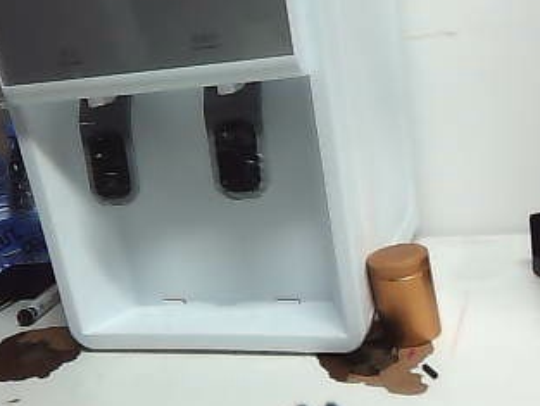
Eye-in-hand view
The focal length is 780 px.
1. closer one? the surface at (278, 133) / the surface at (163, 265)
surface at (278, 133)
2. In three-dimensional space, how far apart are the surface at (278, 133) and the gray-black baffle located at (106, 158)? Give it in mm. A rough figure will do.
133
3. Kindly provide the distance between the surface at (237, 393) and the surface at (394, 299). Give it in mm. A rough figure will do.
130
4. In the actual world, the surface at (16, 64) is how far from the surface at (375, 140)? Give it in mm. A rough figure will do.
270
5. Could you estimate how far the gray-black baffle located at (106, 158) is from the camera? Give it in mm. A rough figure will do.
589
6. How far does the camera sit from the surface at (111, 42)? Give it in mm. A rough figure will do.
539
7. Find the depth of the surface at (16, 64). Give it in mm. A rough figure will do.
568
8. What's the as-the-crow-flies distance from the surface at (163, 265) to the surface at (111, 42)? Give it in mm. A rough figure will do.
201
